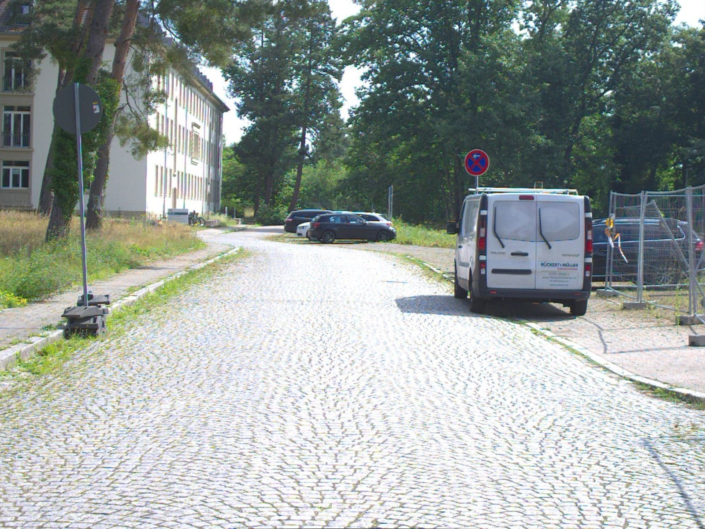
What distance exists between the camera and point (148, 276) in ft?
97.5

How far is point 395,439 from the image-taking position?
10275 mm

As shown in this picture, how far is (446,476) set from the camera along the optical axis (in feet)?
29.0

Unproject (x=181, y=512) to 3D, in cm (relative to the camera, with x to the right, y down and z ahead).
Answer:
(-86, 124, 758)

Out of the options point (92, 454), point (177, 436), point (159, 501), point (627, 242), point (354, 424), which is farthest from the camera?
point (627, 242)

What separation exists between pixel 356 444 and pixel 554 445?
139cm

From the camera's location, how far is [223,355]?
15.4 metres

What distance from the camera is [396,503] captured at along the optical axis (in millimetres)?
7948

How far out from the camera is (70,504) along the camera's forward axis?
25.4ft

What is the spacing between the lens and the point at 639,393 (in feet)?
45.8

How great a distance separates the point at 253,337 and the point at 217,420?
653cm

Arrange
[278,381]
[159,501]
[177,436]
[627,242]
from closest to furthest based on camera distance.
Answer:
[159,501]
[177,436]
[278,381]
[627,242]

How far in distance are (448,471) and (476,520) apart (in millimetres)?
1362

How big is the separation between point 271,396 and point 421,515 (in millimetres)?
4578

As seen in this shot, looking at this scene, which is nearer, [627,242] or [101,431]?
[101,431]

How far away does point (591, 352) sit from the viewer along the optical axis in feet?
58.5

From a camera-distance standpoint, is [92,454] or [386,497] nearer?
[386,497]

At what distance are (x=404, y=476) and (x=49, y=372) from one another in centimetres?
623

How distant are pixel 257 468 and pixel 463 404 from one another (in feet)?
11.2

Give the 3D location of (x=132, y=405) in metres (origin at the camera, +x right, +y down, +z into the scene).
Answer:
(-1.69, 1.08, 11.62)

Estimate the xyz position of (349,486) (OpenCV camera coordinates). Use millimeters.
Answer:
(-17, 1239, 8499)

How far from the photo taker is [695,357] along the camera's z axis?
1698 centimetres

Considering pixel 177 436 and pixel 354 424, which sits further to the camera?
pixel 354 424
